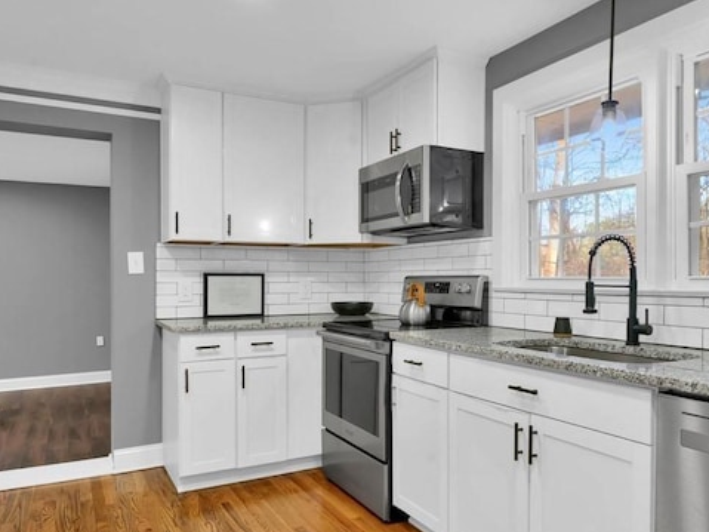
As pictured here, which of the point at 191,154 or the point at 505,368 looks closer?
the point at 505,368

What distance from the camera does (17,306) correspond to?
6220mm

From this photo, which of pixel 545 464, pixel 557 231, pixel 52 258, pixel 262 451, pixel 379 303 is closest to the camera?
pixel 545 464

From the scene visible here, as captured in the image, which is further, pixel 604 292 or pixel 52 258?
pixel 52 258

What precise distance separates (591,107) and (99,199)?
558 cm

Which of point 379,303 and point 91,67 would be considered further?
point 379,303

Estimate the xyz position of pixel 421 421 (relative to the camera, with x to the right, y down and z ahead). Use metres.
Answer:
(0.29, 0.68, 2.43)

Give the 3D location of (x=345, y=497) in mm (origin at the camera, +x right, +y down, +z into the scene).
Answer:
(-46, 1241, 2980)

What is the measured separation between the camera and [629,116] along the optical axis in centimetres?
238

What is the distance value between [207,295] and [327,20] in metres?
1.87

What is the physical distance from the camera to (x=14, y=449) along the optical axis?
12.9ft

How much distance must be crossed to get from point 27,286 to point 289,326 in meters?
4.35

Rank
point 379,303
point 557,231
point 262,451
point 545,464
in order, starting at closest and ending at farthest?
point 545,464 < point 557,231 < point 262,451 < point 379,303

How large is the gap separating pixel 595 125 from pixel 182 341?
227cm

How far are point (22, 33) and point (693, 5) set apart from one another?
9.60 ft

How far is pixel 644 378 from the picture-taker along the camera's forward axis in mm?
1444

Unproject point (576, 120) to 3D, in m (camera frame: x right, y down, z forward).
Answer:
(1.06, -0.69, 2.66)

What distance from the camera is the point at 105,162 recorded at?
546cm

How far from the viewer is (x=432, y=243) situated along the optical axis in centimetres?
341

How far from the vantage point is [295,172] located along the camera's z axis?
3702 millimetres

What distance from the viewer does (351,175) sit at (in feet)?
12.0

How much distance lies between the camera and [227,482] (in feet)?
10.5

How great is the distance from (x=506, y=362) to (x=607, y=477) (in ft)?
1.66
